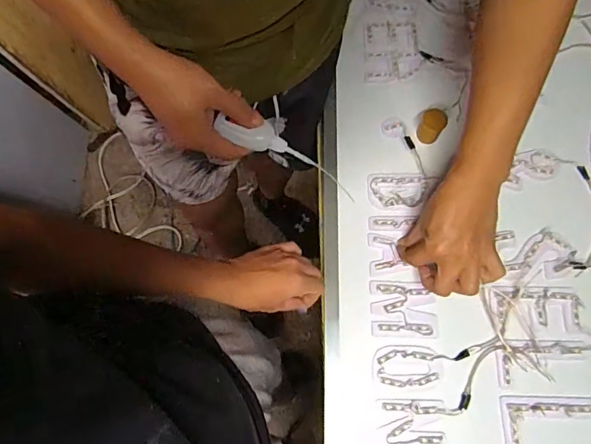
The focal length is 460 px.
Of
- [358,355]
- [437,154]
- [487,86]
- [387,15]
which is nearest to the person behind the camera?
[487,86]

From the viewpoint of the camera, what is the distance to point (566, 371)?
0.566m

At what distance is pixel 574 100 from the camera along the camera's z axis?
25.82 inches

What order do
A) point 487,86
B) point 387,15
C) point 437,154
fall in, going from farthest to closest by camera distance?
point 387,15 > point 437,154 > point 487,86

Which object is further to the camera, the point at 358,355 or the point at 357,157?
the point at 357,157

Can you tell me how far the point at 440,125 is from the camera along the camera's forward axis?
2.029 feet

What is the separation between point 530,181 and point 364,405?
370 mm

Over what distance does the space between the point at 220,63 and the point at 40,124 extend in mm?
1099

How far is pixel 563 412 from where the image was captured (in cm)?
55.2

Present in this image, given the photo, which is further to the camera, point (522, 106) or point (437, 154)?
point (437, 154)

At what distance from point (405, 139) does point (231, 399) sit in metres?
0.440

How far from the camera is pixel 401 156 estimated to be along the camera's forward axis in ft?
2.109

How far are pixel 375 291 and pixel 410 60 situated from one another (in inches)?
13.69

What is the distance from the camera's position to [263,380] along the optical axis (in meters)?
0.509

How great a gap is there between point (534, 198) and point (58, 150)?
1.394 m

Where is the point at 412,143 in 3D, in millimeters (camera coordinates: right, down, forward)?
(161, -109, 640)

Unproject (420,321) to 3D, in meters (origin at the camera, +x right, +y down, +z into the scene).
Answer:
(0.156, 0.125, 0.583)

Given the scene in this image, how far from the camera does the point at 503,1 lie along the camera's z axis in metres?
0.433

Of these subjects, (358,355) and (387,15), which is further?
(387,15)

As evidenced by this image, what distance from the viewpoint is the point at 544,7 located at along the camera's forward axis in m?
0.427

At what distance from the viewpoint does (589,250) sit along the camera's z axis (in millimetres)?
601

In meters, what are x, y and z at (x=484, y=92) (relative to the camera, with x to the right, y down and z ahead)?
(0.193, -0.134, 0.478)

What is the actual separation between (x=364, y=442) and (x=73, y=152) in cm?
134.3
